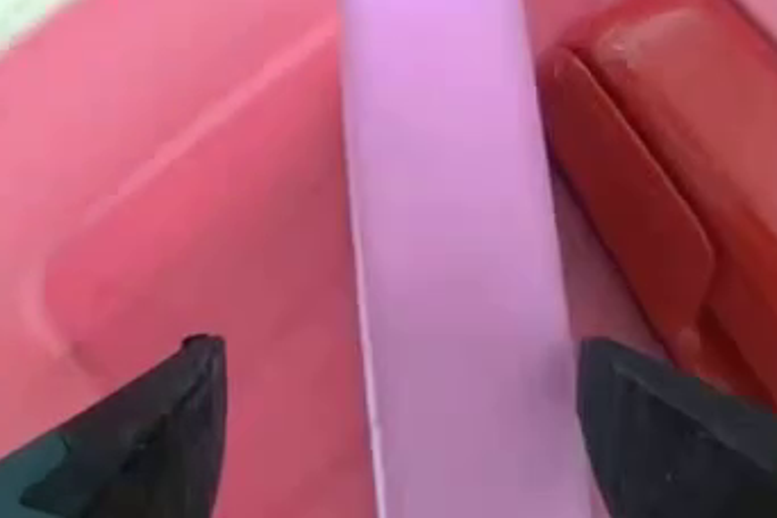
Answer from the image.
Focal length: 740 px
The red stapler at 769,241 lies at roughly 0.126 meters from the camera.
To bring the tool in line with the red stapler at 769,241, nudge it right.
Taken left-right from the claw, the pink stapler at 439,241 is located 0.005 meters to the right.
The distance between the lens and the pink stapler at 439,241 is 0.114 meters.
